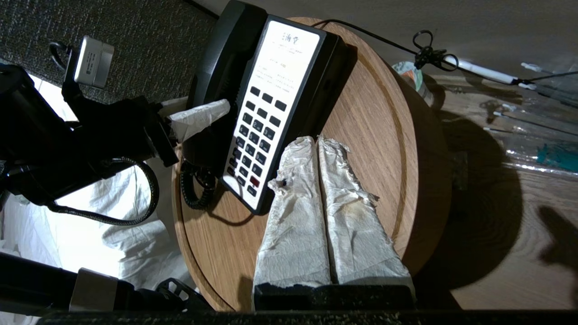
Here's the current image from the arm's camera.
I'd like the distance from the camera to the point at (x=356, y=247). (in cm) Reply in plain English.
Seen from the camera, the point at (x=356, y=247) lies at a depth of 7.6 centimeters.
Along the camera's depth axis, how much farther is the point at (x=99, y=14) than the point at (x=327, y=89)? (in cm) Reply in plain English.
The distance from the camera to the point at (x=99, y=14) exceeds that to the point at (x=327, y=89) by 19.8 centimeters.
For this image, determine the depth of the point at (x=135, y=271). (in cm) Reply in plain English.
The camera sees the point at (x=135, y=271) at a depth of 68.7 centimeters.
